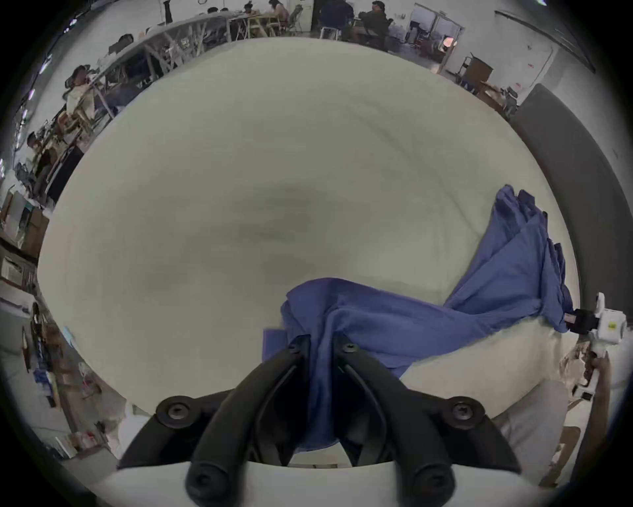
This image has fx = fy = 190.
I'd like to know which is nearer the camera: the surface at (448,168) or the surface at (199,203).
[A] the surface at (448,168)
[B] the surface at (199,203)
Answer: B
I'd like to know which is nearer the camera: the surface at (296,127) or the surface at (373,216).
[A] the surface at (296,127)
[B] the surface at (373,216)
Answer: B
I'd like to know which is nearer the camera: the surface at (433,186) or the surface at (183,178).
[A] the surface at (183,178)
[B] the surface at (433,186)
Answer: A
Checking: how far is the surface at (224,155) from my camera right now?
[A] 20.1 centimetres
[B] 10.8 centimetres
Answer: A
